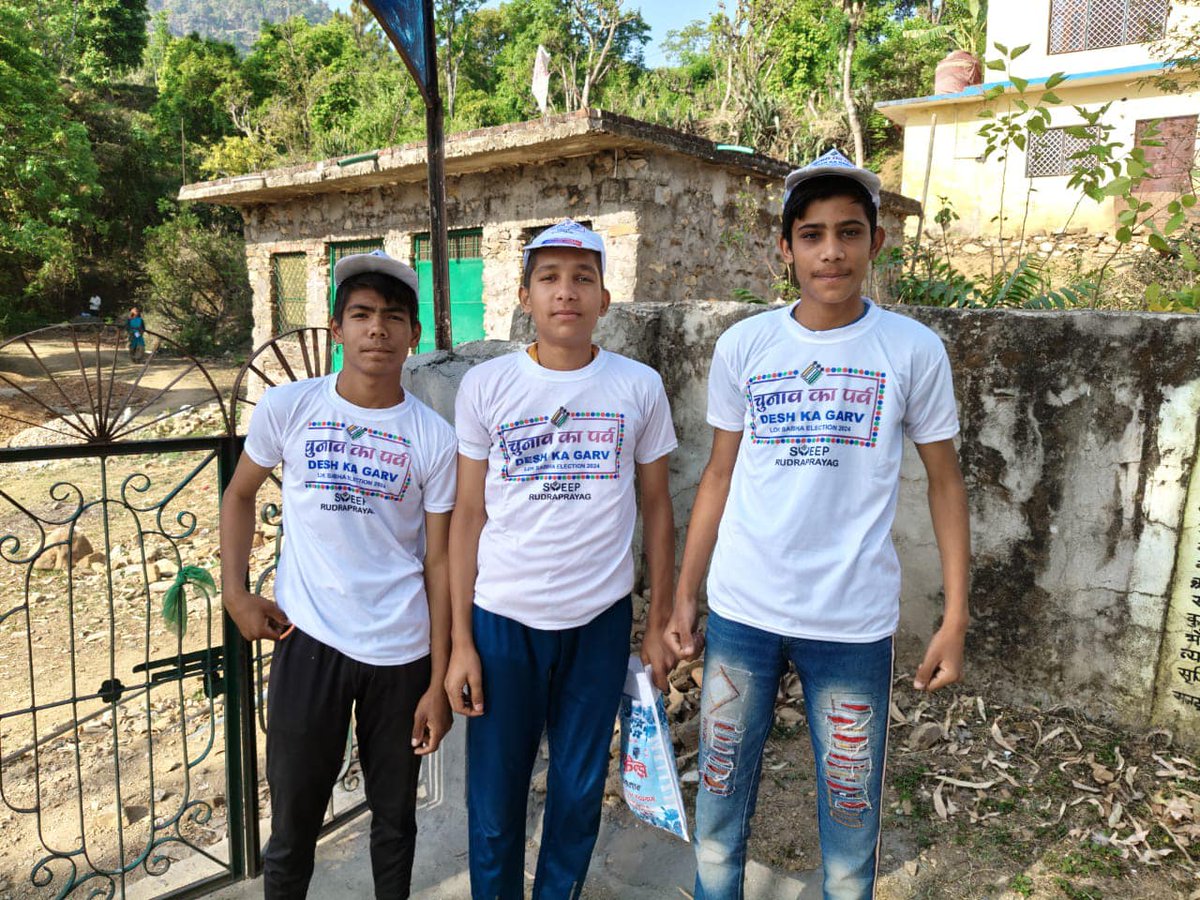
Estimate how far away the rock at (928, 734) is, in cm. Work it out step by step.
Edges: (907, 743), (944, 730)
True size: about 13.4 cm
Size in the image = sqrt((944 - 907)^2 + (743 - 730)^2) = 39 px
Focal length: about 820 px
Distance = focal length * true size / size in the image = 820 * 13.4 / 39 = 281.7 cm
